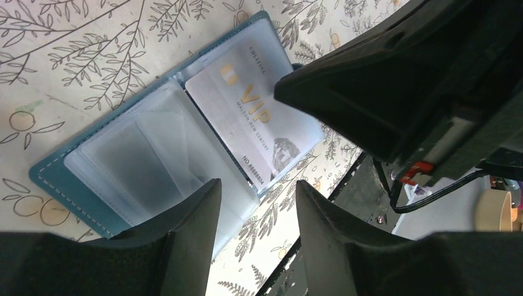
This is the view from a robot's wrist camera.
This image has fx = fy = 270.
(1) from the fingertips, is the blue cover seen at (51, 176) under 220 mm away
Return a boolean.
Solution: true
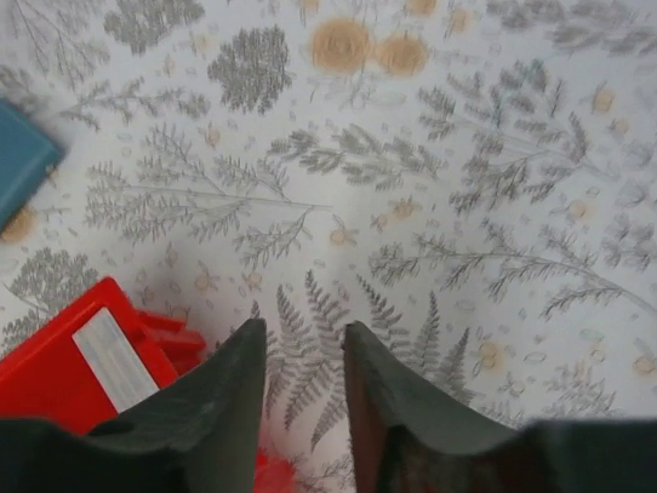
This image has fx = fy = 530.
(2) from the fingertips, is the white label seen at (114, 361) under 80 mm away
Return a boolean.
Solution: false
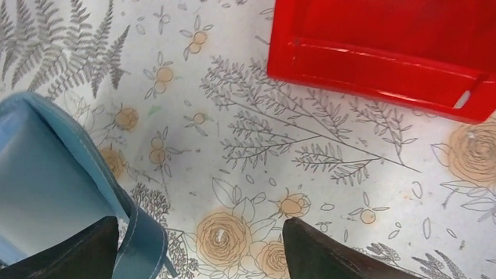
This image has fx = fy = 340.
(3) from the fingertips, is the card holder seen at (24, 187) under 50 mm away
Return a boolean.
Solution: false
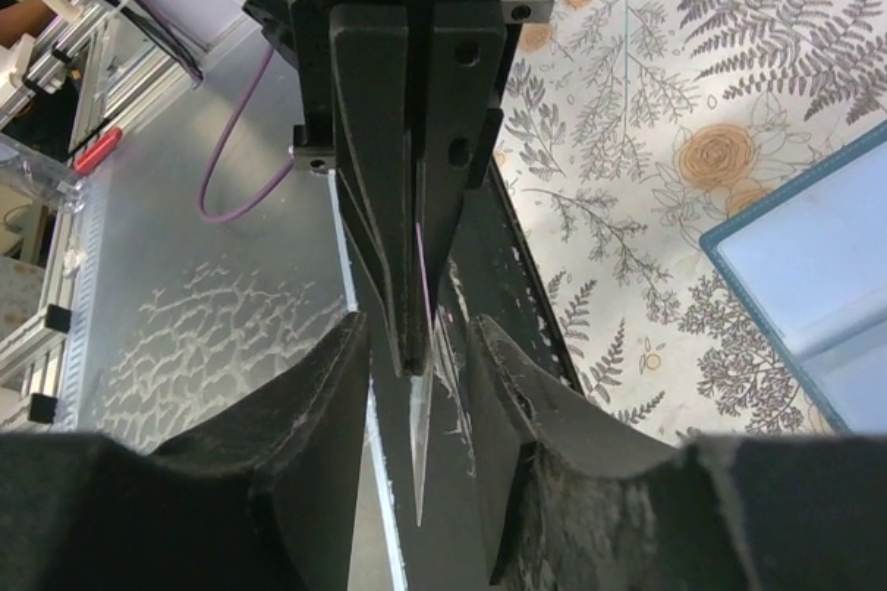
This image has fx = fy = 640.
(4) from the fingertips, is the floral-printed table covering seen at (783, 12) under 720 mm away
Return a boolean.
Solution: true
